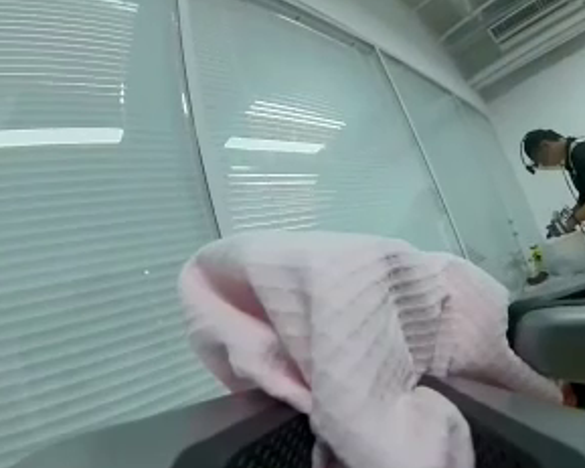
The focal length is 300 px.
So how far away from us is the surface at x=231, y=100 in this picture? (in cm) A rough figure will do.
Around 80 centimetres
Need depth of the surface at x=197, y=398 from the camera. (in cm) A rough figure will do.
Around 53 centimetres
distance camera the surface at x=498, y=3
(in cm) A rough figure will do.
Around 200 centimetres
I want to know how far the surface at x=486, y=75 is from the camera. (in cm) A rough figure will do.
Around 253 centimetres
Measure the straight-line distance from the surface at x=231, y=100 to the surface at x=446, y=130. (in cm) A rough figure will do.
Around 146 centimetres
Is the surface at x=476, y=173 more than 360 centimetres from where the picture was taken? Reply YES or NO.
NO
